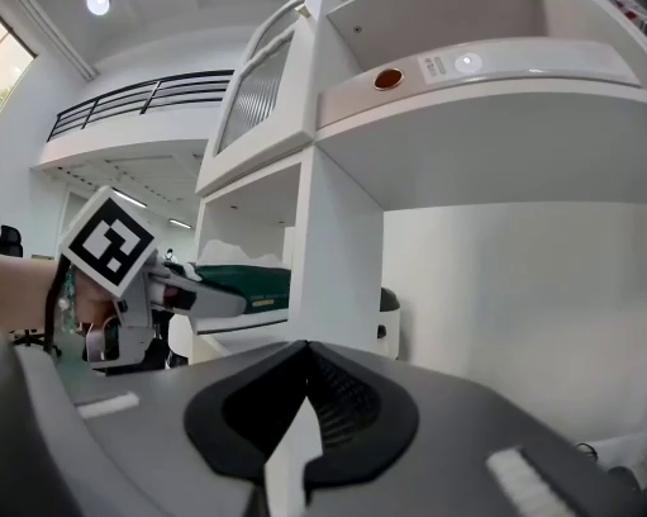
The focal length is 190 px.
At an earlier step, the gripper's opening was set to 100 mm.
Between point (409,325) and the green pack at (237,274), how far is it? Answer in a sentence.
distance from the green pack at (237,274) to point (409,325) is roughly 108.8 cm
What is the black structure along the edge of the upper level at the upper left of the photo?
It is a railing with horizontal bars.
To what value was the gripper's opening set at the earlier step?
The gripper's opening was set to 100 mm.
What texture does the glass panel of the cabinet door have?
Vertical ribbing
Compute the depth of point (238,299) in camera coordinates. Tell me briefly.
Looking through the camera, point (238,299) is about 19.7 cm away.
Compare the green pack at (237,274) with point (417,332): which one is closer to the camera? Answer in a sentence.
Measured from the camera, the closer of the green pack at (237,274) and point (417,332) is the green pack at (237,274).
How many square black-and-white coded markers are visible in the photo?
There is one such marker visible.
